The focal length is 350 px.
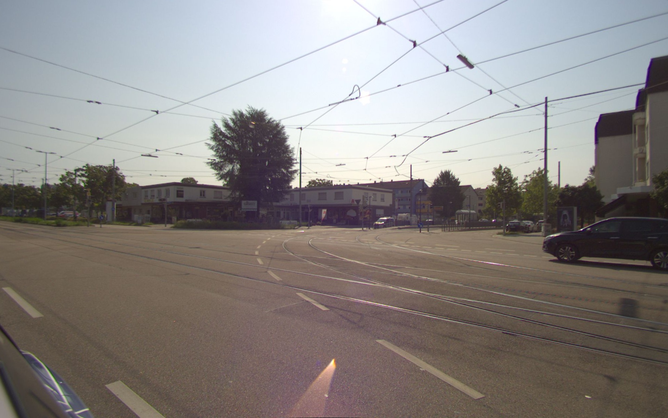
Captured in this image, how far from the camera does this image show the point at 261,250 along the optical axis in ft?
51.5

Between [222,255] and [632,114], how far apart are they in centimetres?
3405

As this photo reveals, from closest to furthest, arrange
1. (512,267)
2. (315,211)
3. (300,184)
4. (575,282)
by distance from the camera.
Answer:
(575,282) → (512,267) → (300,184) → (315,211)

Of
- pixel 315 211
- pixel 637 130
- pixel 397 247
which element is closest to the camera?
pixel 397 247

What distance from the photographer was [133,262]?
439 inches

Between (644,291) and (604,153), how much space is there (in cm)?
3724

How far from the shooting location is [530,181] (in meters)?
52.0

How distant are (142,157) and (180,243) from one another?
2111 cm

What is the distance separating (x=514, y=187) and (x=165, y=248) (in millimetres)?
35912

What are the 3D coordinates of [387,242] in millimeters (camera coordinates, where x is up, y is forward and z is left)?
(-2222, 22613, -3790)

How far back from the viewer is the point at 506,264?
1178 cm

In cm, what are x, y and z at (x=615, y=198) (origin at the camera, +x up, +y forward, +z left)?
(84, 3037, -2509)

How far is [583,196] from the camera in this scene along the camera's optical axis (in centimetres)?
2707

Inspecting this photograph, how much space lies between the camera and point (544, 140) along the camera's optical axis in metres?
30.8

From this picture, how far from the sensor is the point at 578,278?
9082 millimetres

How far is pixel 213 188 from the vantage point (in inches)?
2580

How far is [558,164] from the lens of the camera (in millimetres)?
59047

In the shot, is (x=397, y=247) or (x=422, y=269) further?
(x=397, y=247)

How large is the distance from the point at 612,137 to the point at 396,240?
28291 mm

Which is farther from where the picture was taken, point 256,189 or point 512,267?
point 256,189

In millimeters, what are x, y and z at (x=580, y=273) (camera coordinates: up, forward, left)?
(-1822, 9877, -7169)

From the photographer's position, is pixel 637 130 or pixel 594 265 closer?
pixel 594 265

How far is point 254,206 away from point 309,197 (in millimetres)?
15673
